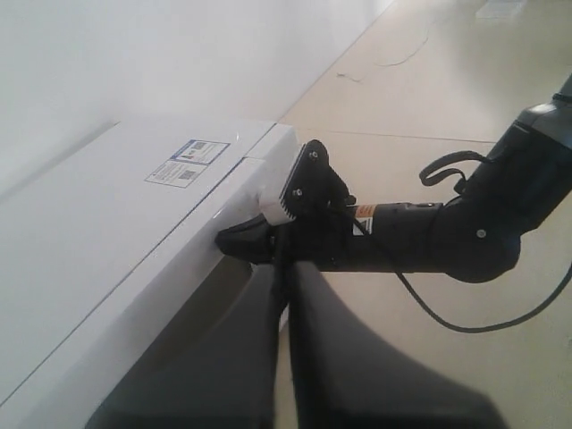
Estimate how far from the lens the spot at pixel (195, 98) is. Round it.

82 centimetres.

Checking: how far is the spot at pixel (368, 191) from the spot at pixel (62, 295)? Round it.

52 centimetres.

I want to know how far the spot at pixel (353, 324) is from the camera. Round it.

8 centimetres.

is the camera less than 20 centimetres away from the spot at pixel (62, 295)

No.

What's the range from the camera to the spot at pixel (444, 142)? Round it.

83 centimetres.

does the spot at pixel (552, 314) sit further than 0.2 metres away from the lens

Yes.

